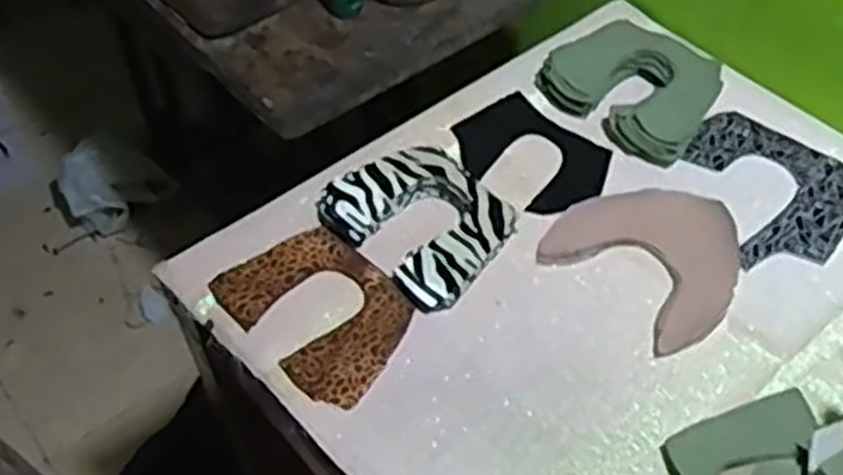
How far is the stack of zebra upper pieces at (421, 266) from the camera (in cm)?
81.4
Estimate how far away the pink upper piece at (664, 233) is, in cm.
80.1
